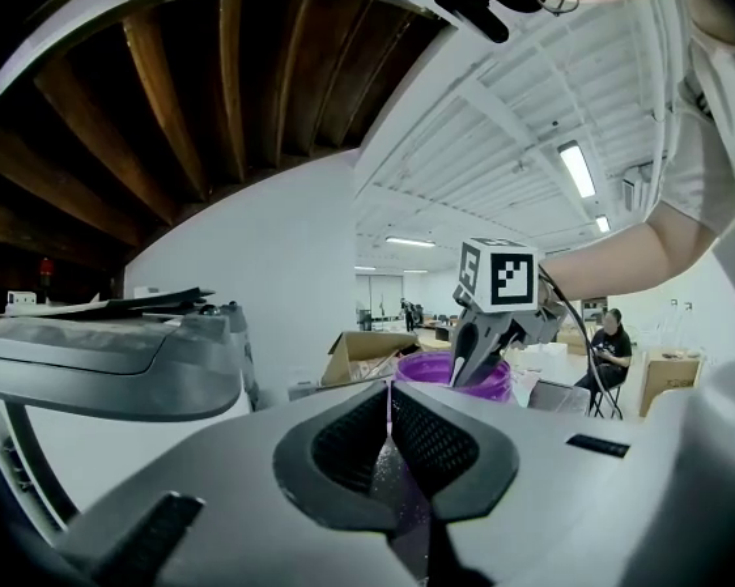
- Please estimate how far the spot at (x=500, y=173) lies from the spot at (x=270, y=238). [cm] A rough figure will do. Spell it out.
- two hundred fifty-eight centimetres
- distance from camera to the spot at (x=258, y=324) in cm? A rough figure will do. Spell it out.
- one hundred thirty-five centimetres
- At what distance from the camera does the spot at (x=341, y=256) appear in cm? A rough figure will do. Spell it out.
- one hundred sixty-eight centimetres
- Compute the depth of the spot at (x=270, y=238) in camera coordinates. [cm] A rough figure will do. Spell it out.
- one hundred thirty-five centimetres
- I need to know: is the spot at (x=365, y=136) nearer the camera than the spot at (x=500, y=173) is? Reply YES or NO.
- YES
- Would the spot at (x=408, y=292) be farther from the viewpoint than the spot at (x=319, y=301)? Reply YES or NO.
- YES
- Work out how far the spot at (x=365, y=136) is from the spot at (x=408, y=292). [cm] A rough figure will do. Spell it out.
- three hundred ninety-six centimetres
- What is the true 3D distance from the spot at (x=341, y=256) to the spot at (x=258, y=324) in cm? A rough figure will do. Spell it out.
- eighty-six centimetres
